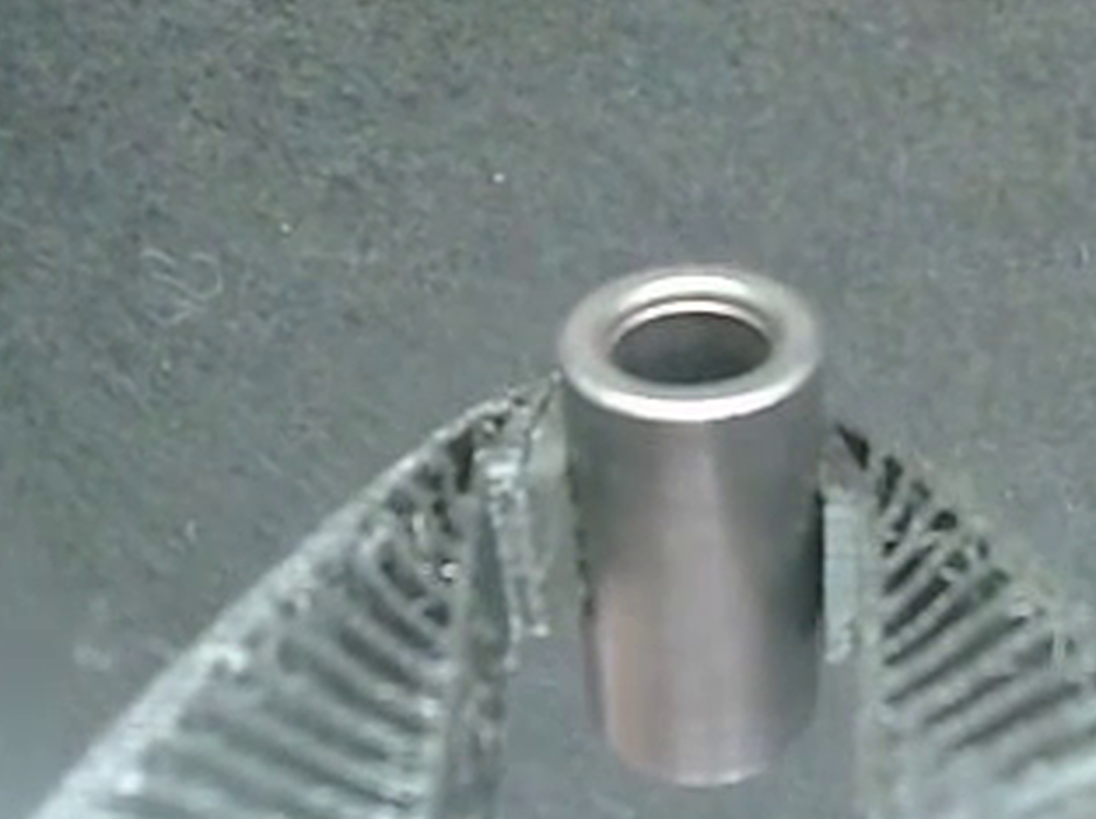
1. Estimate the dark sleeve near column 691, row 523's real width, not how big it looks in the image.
0.019 metres
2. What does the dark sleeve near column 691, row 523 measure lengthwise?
0.042 metres
